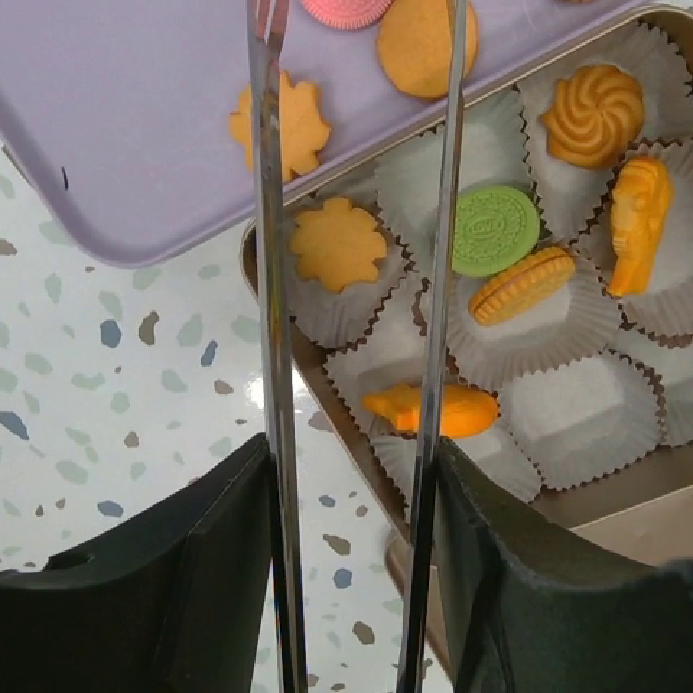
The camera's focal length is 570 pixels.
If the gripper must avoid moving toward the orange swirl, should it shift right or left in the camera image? left
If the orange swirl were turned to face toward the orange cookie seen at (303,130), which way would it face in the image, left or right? left
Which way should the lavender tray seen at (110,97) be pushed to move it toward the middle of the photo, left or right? right
